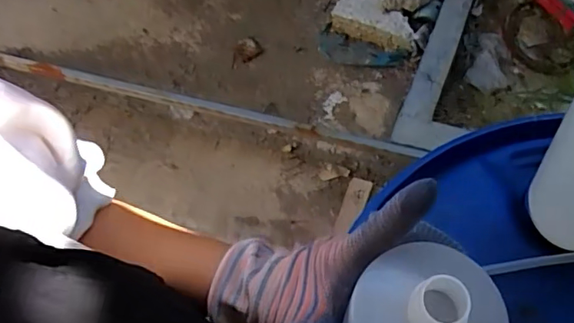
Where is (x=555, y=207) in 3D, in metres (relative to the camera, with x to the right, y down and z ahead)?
(0.229, 0.040, 0.404)

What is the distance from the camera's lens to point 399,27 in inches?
70.47

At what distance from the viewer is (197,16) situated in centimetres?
213.9

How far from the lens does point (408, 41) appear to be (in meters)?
1.788

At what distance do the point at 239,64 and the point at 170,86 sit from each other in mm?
263

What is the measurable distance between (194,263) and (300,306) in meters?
0.093

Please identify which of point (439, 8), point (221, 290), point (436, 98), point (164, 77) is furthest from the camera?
point (164, 77)

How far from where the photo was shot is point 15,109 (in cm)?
36.1

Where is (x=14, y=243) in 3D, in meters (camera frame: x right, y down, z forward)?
(-0.111, 0.033, 0.239)

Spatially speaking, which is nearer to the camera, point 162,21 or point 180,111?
point 180,111

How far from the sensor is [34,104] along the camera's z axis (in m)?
0.365

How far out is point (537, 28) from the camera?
1.733m

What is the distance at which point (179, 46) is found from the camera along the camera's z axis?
2.072m

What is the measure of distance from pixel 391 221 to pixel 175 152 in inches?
65.17

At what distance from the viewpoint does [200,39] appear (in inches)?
80.76

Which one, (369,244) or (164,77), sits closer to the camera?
(369,244)

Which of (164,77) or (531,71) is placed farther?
(164,77)

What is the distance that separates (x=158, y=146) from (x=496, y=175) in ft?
5.001

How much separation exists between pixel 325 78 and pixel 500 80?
0.634 meters

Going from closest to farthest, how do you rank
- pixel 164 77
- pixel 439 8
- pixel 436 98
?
pixel 436 98
pixel 439 8
pixel 164 77

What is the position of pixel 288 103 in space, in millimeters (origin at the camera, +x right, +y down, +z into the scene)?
(13, -217, 1912)

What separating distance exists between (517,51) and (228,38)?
3.603 ft

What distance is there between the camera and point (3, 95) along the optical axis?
35.7cm
